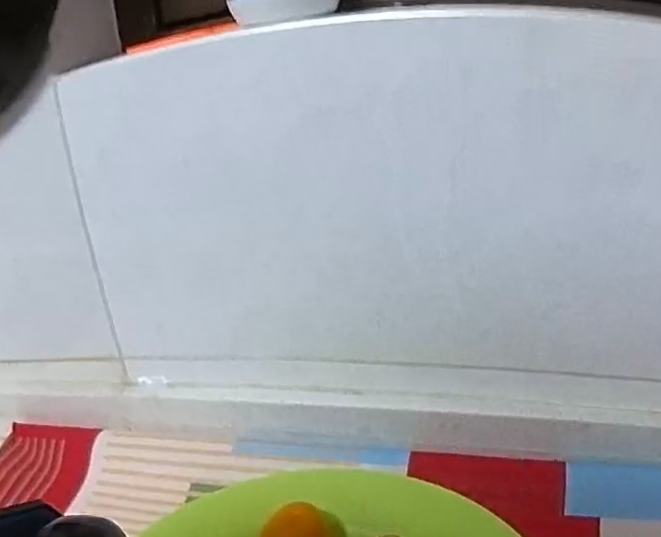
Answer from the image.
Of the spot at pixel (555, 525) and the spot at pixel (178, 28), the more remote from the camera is the spot at pixel (178, 28).
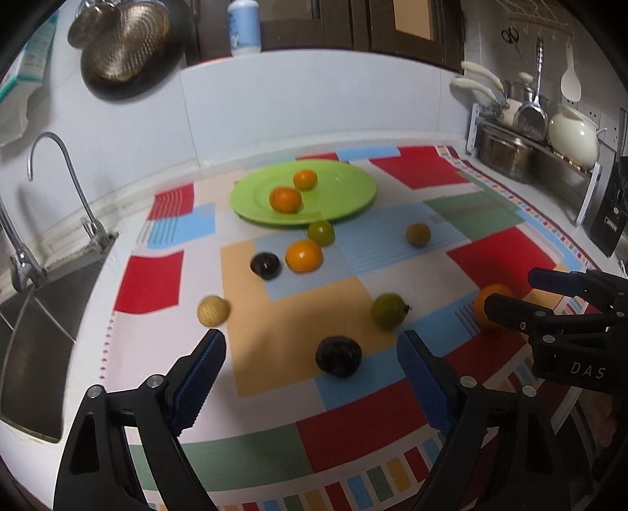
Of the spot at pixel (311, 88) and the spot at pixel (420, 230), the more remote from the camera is the spot at pixel (311, 88).
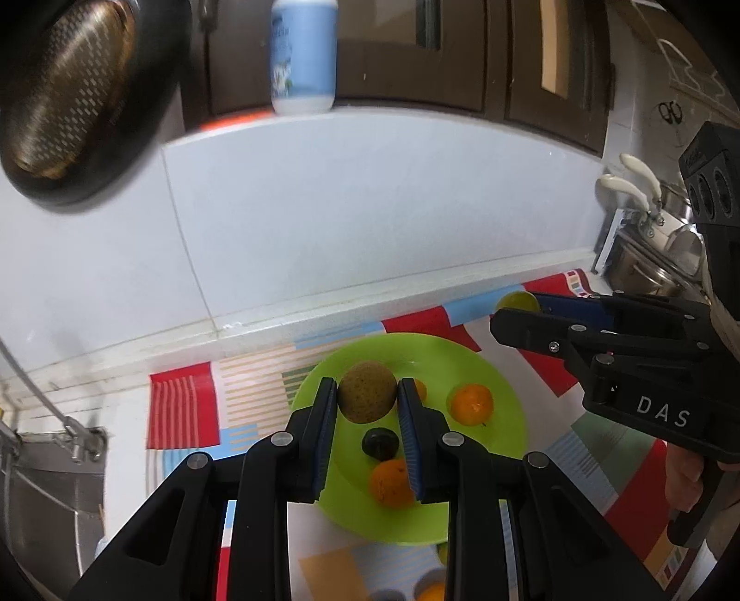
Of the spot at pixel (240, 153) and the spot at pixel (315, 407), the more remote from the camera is the spot at pixel (240, 153).
